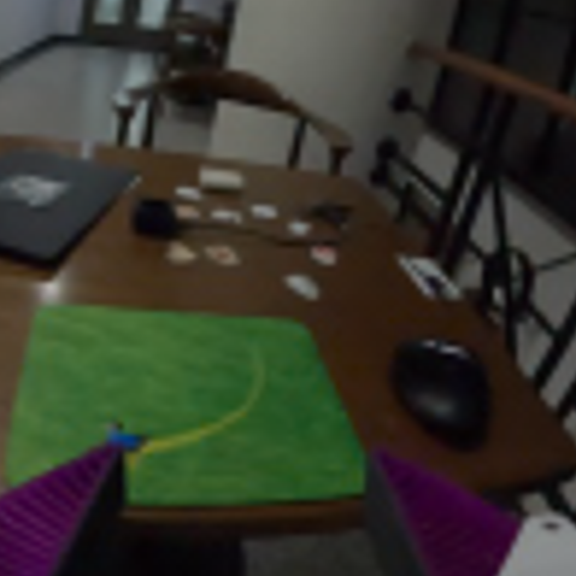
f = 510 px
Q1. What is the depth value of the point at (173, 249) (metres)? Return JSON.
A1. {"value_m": 0.582}

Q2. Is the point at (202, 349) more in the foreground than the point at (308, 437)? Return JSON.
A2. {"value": false}

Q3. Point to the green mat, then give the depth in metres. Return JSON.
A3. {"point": [191, 396], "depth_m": 0.390}

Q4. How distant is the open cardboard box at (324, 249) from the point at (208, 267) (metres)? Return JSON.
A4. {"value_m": null}

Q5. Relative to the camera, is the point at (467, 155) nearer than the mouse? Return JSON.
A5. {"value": false}

